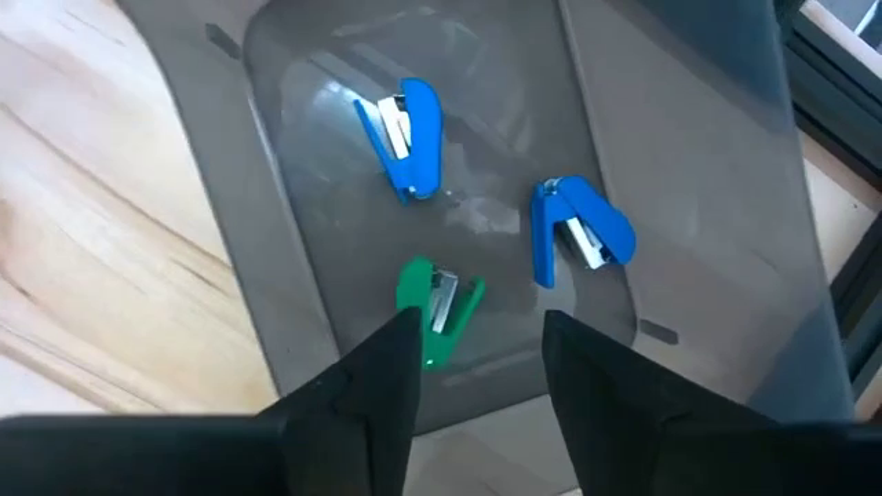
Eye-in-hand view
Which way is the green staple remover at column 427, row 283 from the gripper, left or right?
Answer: I'm going with left.
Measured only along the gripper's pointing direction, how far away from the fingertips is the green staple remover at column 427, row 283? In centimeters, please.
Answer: That'd be 4.5cm.
